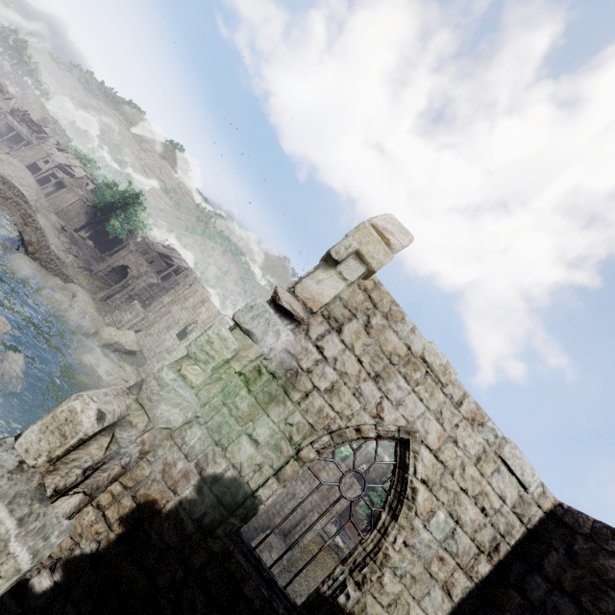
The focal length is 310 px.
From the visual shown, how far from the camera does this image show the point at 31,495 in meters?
1.42

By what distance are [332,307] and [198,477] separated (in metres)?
3.24

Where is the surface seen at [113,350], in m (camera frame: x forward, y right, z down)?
(31.33, -19.73, 4.36)

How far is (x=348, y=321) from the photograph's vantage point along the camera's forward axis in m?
5.17

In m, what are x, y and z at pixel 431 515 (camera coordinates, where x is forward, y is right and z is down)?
(4.90, 1.98, 3.32)

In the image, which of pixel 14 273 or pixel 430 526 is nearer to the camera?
pixel 430 526

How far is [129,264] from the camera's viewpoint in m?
41.4

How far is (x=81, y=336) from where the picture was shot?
93.2 ft

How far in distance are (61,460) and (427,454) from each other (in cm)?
499

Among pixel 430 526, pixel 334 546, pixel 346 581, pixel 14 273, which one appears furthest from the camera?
pixel 334 546

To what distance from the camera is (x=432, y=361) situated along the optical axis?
5.29 meters

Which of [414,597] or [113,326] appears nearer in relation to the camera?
[414,597]

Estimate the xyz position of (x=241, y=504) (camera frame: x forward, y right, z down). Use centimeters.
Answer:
(441, -94, 283)

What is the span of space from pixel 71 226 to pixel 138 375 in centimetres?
4234

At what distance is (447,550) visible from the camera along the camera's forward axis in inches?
191

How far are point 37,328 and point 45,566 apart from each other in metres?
28.0

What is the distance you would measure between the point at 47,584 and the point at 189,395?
167 inches

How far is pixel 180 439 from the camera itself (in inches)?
176

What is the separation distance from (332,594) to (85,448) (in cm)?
472

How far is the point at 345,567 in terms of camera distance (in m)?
4.71

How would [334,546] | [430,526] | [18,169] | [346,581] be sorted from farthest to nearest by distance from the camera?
[18,169]
[334,546]
[430,526]
[346,581]

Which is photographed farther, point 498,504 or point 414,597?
point 498,504

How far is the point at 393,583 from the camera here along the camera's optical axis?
4.64 meters
